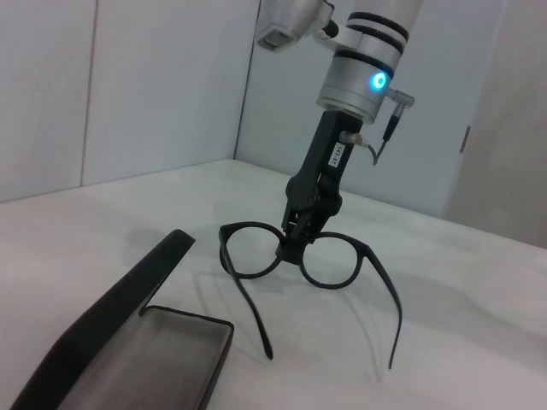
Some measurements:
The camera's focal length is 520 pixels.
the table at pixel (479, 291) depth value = 58.1 cm.
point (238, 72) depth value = 93.1 cm.
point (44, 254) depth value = 46.3 cm.
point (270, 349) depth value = 37.0 cm.
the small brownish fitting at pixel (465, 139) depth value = 85.3 cm.
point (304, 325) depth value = 42.8 cm.
